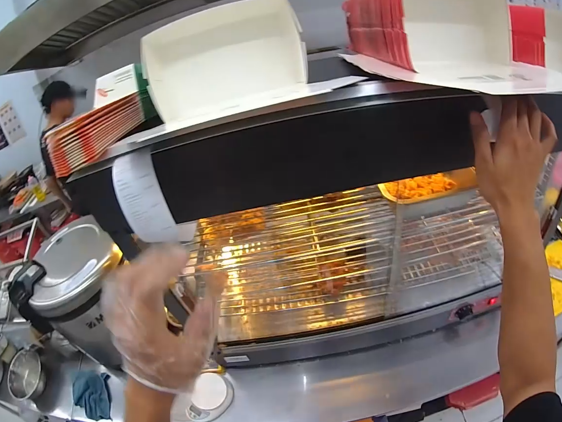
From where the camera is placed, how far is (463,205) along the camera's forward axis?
547mm

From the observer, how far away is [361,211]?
657mm

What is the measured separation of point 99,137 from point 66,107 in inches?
66.43

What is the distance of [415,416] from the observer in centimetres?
104.7

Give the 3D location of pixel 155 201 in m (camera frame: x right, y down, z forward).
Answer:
(-0.146, -0.011, 0.329)

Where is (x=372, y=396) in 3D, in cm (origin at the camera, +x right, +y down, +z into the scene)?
(24.5, 50.2, 67.3)

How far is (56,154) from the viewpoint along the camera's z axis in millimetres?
306

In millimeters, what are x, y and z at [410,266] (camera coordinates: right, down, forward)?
(333, 142, 715)

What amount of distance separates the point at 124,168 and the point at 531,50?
0.673m

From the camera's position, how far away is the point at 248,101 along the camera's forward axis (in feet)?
1.088

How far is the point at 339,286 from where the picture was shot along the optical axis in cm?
70.8

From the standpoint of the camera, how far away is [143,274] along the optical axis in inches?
7.84

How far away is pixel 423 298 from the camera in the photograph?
0.753 meters

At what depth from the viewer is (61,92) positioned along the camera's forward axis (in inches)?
52.81

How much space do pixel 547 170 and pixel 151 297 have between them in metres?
0.752
